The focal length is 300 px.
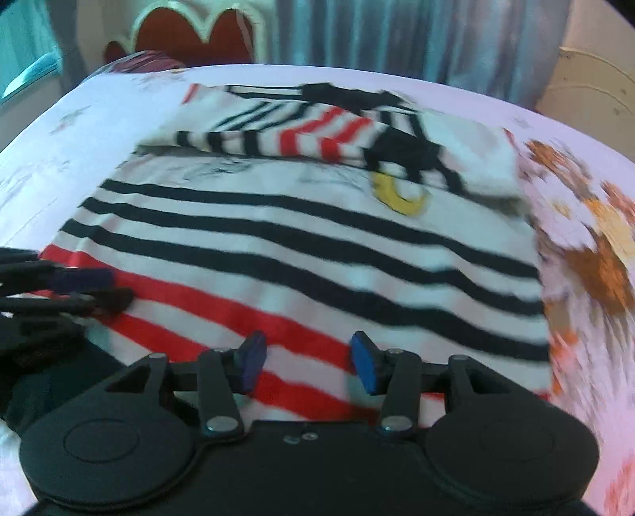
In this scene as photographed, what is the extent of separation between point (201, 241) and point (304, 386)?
127 millimetres

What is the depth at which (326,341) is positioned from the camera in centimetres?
15.9

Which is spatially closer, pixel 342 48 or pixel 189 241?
pixel 189 241

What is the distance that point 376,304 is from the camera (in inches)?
6.85

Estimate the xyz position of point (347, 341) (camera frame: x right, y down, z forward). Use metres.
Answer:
(0.018, 0.038, 0.159)

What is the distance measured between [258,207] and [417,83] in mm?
464

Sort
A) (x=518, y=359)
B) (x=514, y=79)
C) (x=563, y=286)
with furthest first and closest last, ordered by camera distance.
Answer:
(x=514, y=79) → (x=563, y=286) → (x=518, y=359)

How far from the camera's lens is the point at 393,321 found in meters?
0.167

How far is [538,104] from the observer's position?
1.068 meters

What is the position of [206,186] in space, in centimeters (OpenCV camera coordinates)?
(-9.9, -7.7, 25.0)

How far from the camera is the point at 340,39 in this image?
117.5 centimetres

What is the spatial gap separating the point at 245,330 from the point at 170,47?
2.117 metres

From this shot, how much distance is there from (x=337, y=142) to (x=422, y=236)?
0.131 metres

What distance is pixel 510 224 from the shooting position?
0.710 ft

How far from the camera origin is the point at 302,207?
8.89 inches

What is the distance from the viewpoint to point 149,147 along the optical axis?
30.2cm

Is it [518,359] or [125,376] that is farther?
[518,359]

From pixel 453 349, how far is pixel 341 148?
0.658 ft

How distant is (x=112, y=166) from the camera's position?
0.288 meters

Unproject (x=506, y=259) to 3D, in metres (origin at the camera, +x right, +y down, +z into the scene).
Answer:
(0.148, -0.009, 0.196)

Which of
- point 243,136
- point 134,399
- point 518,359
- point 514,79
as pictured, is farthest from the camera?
point 514,79

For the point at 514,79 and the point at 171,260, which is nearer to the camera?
the point at 171,260

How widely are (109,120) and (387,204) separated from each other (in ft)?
1.660
